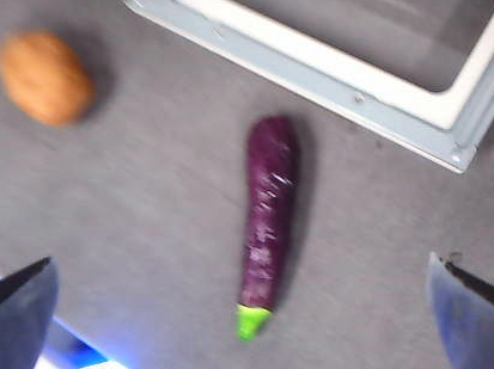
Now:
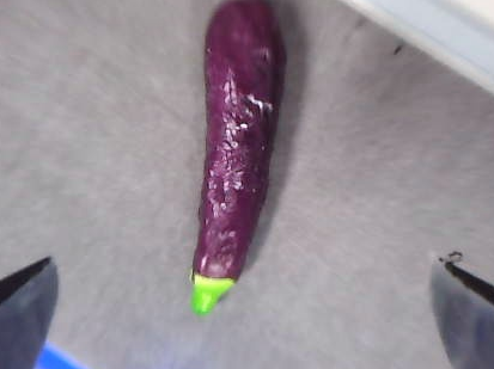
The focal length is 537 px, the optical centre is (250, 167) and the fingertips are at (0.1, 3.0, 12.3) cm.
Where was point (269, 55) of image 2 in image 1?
[288, 149]
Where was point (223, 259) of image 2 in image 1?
[258, 291]
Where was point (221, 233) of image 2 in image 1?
[257, 270]
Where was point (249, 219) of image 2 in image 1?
[278, 263]
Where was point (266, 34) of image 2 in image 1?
[285, 136]
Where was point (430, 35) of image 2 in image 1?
[392, 129]
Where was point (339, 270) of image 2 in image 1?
[348, 306]
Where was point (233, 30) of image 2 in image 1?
[263, 135]
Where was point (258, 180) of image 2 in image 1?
[283, 235]
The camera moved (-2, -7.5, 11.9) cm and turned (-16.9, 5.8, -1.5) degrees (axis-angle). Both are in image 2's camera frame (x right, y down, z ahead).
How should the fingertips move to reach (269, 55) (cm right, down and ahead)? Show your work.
Match in image 1: (288, 149)
Lens distortion: small
With the camera's turn undone = (288, 149) rotated by (16.9, -5.8, 1.5) degrees = (236, -16)
Disparity in y = -16 - 55 = -71 px
Pixels from centre = -16 - 167 = -183 px
Depth = (focal length * move down - pixels from centre * move ahead) / disparity = (537 * (-7.5) - (-183) * 11.9) / (-71) = (-4027.5 - (-2177.7)) / (-71) = -1849.8 / (-71) = 26.1 cm
Right of the camera = (x - centre x) * depth / focal length = (269 - 250) * 26.1 / 537 = 0.9 cm
Down from the camera = (y - centre y) * depth / focal length = (55 - 167) * 26.1 / 537 = -5.4 cm
From the fingertips = (right, down, depth) - fingertips = (0.9, -5.4, 26.1) - (0.1, 3.0, 12.3) = (0.8, -8.4, 13.8) cm
Between the fingers? no
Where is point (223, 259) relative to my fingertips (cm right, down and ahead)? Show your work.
Match in image 1: (258, 291)
Lens distortion: small
With the camera's turn undone = (258, 291) rotated by (16.9, -5.8, 1.5) degrees = (202, 130)
Disparity in y = 130 - 259 = -129 px
Pixels from centre = 130 - 167 = -37 px
Depth = (focal length * move down - pixels from centre * move ahead) / disparity = (537 * (-7.5) - (-37) * 11.9) / (-129) = (-4027.5 - (-440.3)) / (-129) = -3587.2 / (-129) = 27.8 cm
Right of the camera = (x - centre x) * depth / focal length = (223 - 250) * 27.8 / 537 = -1.4 cm
Down from the camera = (y - centre y) * depth / focal length = (259 - 167) * 27.8 / 537 = 4.8 cm
From the fingertips = (right, down, depth) - fingertips = (-1.4, 4.8, 27.8) - (0.1, 3.0, 12.3) = (-1.5, 1.8, 15.5) cm
Between the fingers? no
